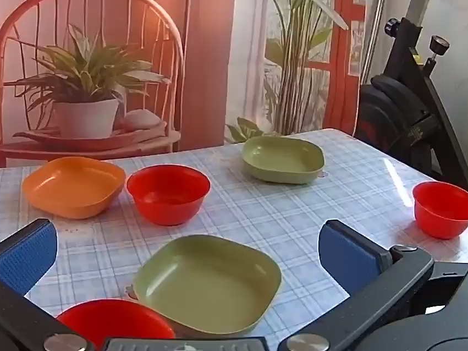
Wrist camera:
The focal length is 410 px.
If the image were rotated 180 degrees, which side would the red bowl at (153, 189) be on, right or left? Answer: right
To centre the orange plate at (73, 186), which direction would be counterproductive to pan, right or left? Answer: right
